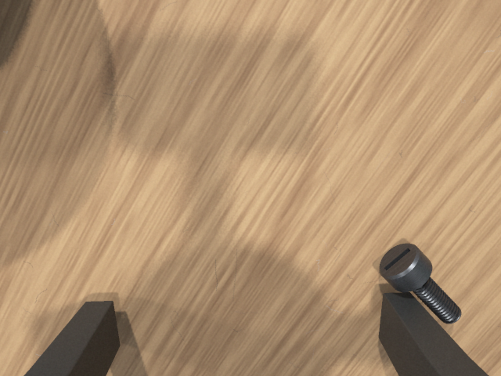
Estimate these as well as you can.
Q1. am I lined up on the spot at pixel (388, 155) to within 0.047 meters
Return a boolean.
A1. false

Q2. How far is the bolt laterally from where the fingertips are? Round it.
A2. right: 0.05 meters

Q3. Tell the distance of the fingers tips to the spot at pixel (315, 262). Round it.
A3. about 0.03 meters

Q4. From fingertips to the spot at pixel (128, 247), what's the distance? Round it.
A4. about 0.05 meters

